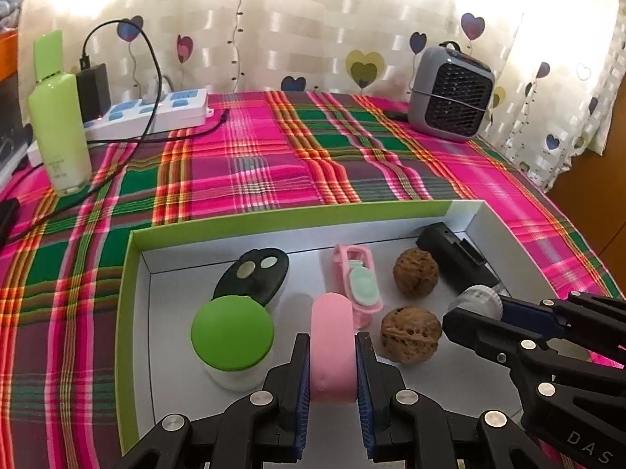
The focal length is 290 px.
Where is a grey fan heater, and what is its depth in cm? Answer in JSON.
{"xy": [453, 87], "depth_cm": 29.8}
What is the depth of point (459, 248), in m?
0.173
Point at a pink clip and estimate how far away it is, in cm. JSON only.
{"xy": [343, 255], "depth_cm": 15.3}
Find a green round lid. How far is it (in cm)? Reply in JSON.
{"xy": [231, 331], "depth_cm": 10.5}
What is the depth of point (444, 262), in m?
0.179
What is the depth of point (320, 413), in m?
0.119
